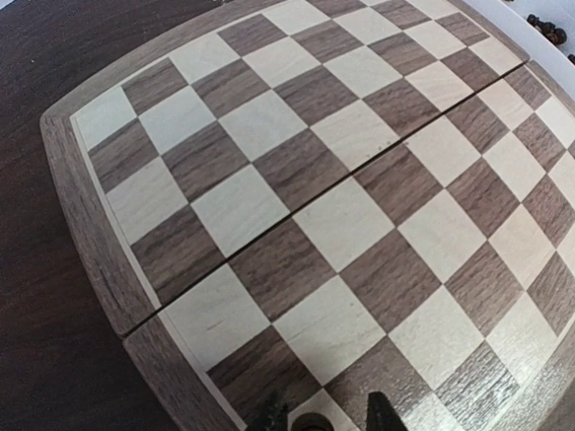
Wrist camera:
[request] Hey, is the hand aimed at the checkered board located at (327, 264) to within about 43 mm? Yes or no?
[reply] Yes.
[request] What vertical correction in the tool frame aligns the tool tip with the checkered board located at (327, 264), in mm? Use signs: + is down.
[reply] -25
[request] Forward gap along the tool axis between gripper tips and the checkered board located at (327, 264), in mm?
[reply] 46
